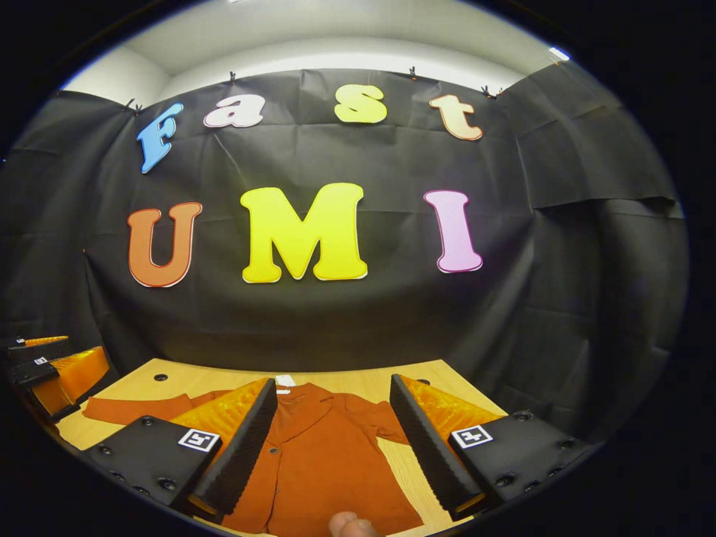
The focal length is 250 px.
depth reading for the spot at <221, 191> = 63.3 cm
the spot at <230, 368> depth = 68.3 cm
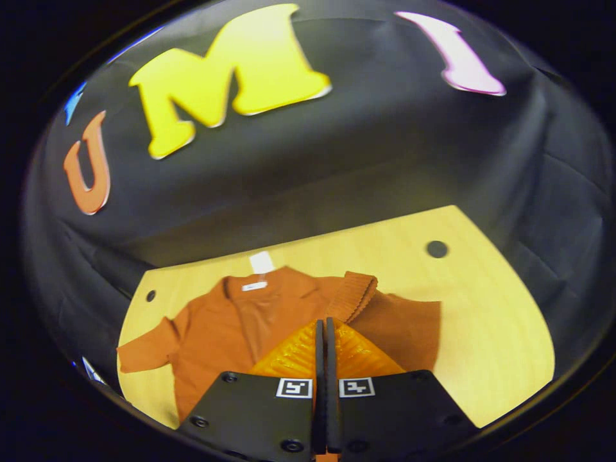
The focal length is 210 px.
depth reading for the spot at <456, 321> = 25.3 cm
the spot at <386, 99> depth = 27.4 cm
